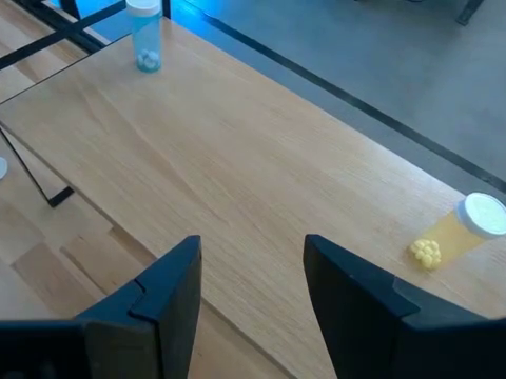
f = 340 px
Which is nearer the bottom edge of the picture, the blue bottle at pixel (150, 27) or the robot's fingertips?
the robot's fingertips
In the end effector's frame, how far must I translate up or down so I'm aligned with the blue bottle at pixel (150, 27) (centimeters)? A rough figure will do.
up by 8 cm
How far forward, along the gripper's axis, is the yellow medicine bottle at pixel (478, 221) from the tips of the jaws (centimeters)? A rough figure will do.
7 cm
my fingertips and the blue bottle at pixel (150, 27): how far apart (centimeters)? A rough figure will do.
24 cm
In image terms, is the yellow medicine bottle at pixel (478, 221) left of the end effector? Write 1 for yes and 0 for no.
0
